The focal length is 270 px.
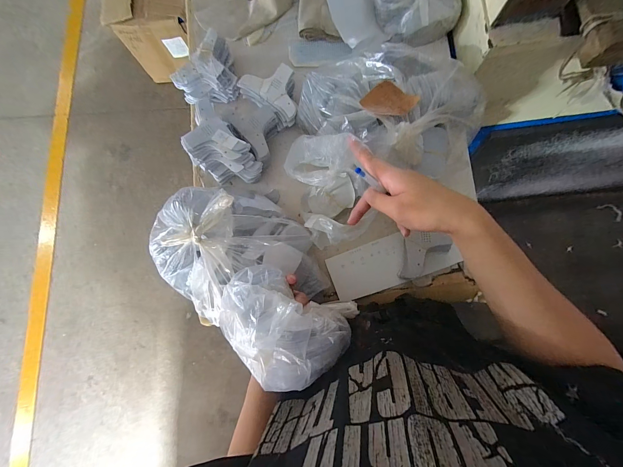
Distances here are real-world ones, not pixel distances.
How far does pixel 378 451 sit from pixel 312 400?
4.66 inches

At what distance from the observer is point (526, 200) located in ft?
4.437

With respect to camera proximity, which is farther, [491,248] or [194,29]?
[194,29]

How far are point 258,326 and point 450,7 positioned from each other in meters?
0.693

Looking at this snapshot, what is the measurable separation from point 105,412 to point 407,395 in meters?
1.958

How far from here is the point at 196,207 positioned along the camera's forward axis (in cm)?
42.6

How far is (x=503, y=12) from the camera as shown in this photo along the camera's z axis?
0.445 meters

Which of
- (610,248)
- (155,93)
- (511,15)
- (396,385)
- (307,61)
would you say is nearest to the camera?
(396,385)

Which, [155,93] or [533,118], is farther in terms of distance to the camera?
[155,93]

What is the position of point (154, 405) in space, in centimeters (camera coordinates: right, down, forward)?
(-81.4, 89.5, 140.0)

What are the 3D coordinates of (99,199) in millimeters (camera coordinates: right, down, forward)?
(-1252, -203, 1592)

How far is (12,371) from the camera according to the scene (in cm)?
157.8

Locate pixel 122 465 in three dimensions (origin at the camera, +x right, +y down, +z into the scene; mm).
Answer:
(-1067, 1311, 1523)

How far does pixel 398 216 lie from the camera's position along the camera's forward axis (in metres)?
0.302

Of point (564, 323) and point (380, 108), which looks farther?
point (380, 108)

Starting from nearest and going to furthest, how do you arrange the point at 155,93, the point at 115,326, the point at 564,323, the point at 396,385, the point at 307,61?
the point at 396,385 → the point at 564,323 → the point at 307,61 → the point at 115,326 → the point at 155,93

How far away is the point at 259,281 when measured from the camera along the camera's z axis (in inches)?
13.71

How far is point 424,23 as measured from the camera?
0.558 m

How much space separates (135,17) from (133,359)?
1.740 m

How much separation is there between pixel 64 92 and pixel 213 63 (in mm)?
1861

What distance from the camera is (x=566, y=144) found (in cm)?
89.1

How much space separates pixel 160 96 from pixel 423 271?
1.915 metres

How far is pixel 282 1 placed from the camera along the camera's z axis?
63.7cm
